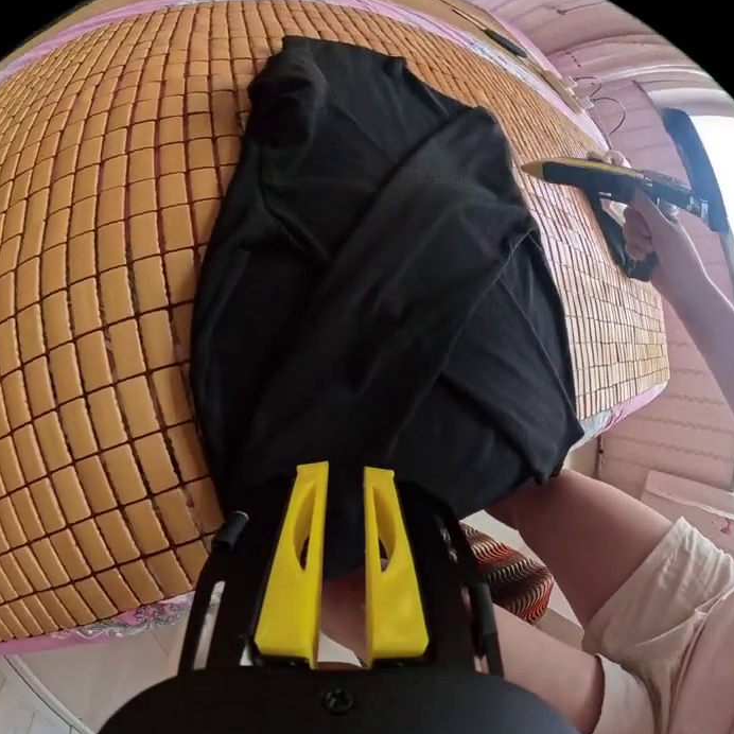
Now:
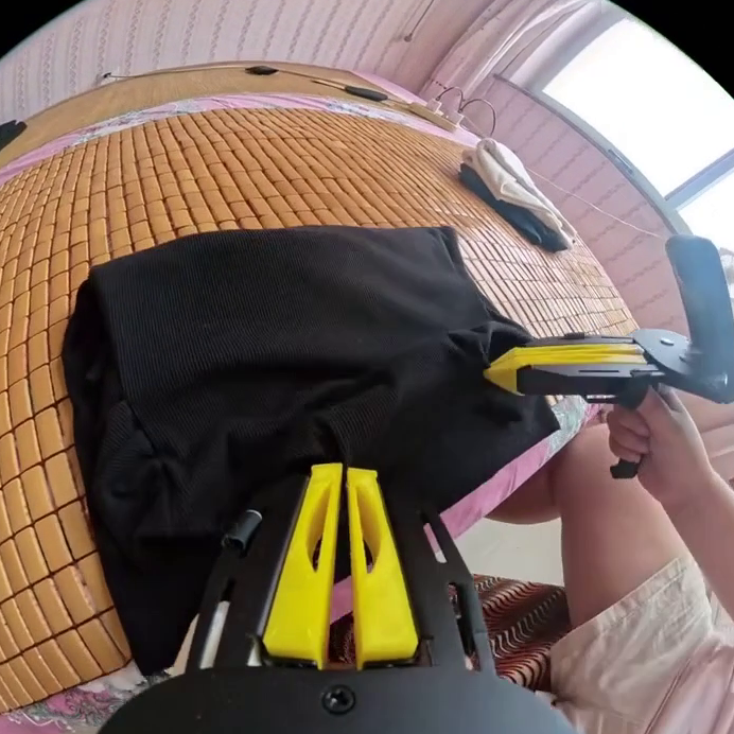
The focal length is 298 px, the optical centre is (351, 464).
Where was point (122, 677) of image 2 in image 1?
hidden
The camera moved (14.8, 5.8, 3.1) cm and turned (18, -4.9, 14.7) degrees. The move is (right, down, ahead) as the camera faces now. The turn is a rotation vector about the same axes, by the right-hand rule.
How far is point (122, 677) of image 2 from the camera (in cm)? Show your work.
In image 1: hidden, so can't triangulate
Estimated depth: about 16.5 cm
